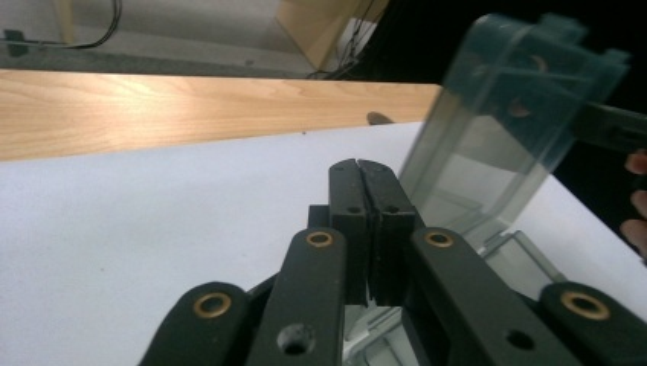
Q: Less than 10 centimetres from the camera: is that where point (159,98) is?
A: No
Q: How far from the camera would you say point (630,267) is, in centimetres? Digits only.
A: 40.6
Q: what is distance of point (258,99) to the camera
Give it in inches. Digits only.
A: 13.0
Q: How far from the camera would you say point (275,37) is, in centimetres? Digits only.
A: 192.8
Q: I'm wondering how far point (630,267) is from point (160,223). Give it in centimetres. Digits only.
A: 52.6
